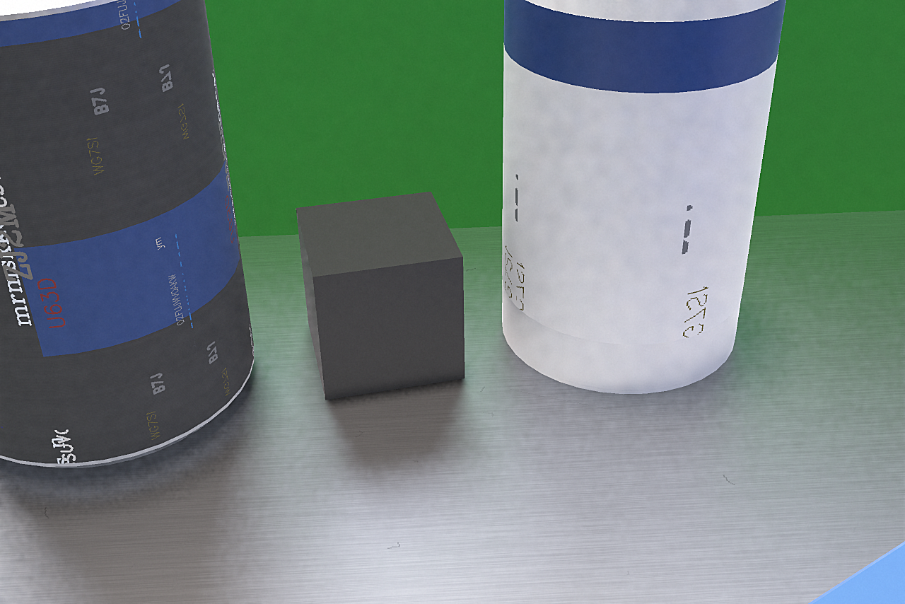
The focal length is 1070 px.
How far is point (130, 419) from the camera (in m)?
0.24
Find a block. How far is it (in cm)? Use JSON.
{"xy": [382, 293], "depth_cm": 25.4}
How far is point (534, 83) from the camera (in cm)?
23.6
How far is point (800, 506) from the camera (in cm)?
23.2
